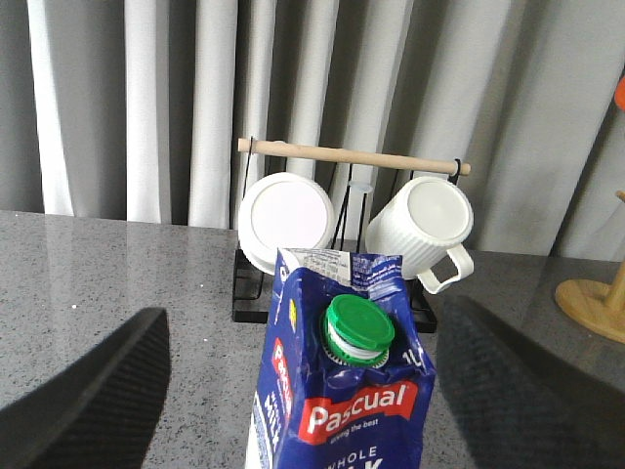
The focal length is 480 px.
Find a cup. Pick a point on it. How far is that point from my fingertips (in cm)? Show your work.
Where the fingertips would meet: at (310, 351), depth ≈ 11.6 cm
Cup: at (424, 225), depth ≈ 45.0 cm
Forward = object depth − fingertip depth = 45.0 − 11.6 = 33.4 cm
Right of the fingertips ≈ 10.5 cm
Down from the fingertips ≈ -2.3 cm
Straight-line distance = √(forward² + right² + down²) = √(33.4² + 10.5² + (-2.3)²) = 35.1 cm
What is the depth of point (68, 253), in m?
0.58
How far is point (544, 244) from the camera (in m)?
0.75
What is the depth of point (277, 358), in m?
0.24
